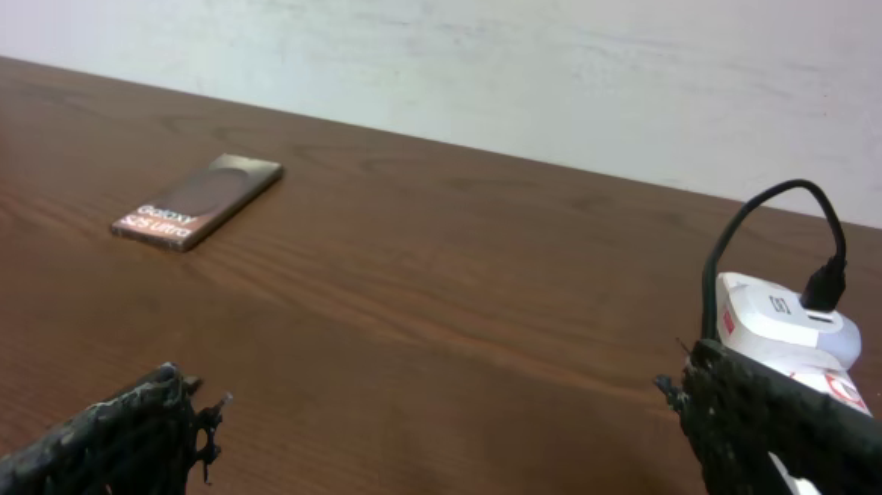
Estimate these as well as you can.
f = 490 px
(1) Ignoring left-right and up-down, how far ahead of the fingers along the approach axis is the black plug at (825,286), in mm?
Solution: roughly 179 millimeters
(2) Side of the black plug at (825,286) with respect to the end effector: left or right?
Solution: right
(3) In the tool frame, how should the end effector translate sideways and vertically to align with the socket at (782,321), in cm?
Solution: right by 21.8 centimeters / down by 10.7 centimeters
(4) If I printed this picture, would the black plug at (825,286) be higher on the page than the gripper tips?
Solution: yes
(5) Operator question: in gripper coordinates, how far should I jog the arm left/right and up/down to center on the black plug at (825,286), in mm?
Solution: right by 241 millimeters / down by 87 millimeters
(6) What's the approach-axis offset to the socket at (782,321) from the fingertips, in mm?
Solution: roughly 173 millimeters
